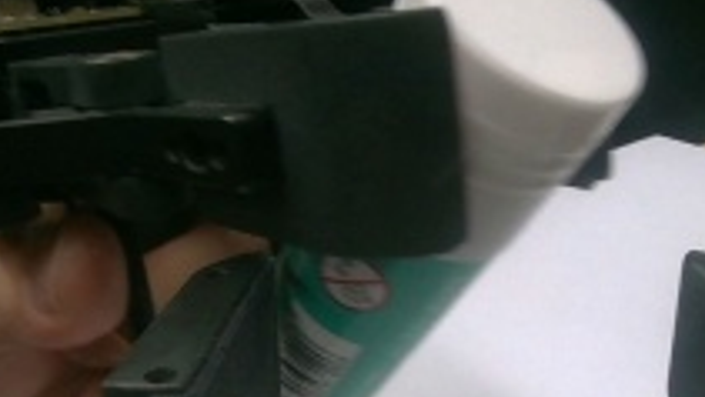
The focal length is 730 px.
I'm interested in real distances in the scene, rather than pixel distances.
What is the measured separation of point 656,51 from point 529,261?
41.93 inches

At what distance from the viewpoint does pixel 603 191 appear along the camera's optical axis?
518mm

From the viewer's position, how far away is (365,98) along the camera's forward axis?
2.56 inches

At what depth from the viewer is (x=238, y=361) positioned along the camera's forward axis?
0.079 m

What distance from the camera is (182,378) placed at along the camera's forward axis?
0.223 feet

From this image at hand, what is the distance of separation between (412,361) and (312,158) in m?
0.309

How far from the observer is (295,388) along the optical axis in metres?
0.115

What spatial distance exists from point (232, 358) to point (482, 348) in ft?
0.991

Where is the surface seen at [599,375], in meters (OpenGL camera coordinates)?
(0.114, -0.081, -0.322)

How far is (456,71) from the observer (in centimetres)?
6.4

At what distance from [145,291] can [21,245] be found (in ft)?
0.073

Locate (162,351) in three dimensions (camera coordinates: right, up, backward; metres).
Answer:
(-0.019, -0.016, -0.074)

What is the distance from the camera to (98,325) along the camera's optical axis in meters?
0.126

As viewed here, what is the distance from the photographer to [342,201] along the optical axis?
0.229 feet

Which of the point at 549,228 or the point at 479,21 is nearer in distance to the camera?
the point at 479,21

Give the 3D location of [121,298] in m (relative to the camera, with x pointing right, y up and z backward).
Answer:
(-0.039, -0.017, -0.125)

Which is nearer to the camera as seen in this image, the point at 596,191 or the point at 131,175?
the point at 131,175

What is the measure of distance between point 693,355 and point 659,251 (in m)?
0.355

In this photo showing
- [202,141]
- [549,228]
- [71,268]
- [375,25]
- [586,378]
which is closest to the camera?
[375,25]

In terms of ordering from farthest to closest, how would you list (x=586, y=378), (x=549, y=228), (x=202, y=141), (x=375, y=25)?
(x=549, y=228) > (x=586, y=378) > (x=202, y=141) > (x=375, y=25)

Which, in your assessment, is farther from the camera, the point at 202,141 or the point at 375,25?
the point at 202,141

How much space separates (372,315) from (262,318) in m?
0.014

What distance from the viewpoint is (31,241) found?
0.394 feet
